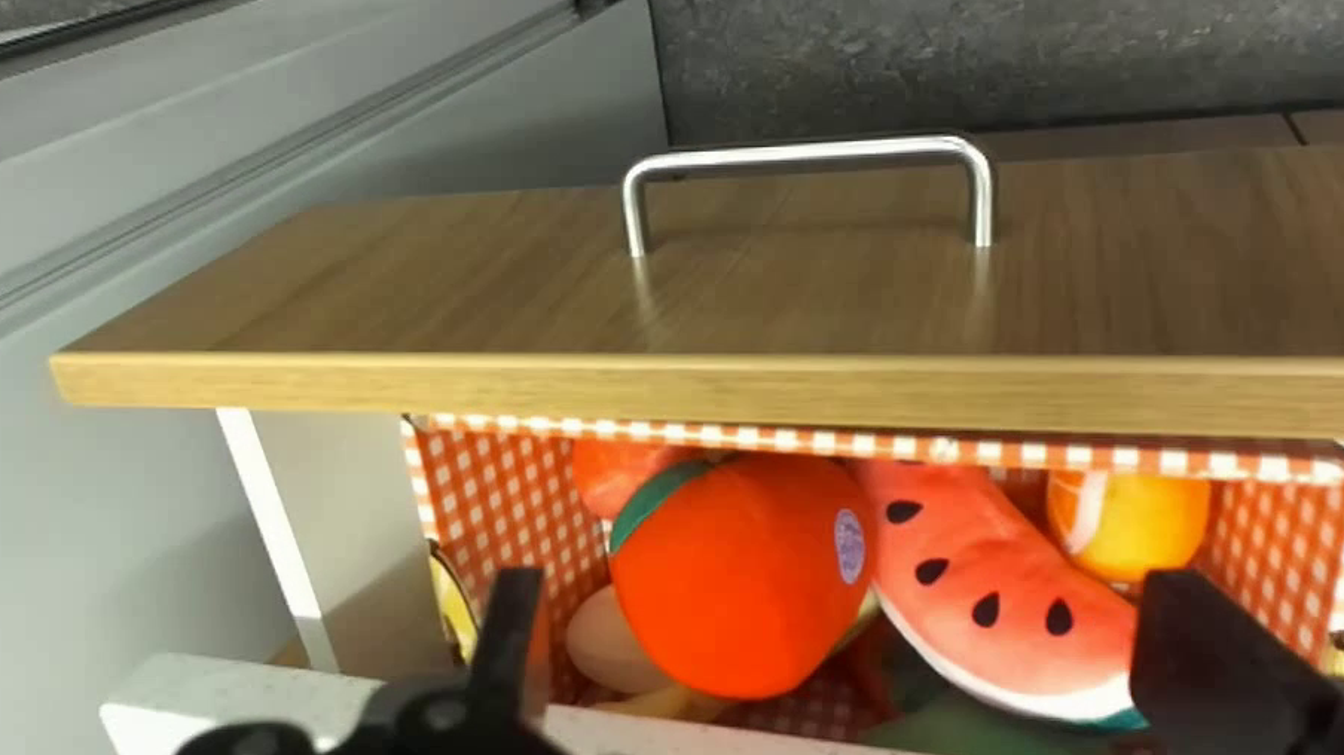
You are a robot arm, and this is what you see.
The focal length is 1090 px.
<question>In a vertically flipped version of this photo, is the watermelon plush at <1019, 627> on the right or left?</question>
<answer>right</answer>
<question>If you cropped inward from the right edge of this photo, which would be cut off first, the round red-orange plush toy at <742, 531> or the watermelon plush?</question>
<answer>the watermelon plush</answer>
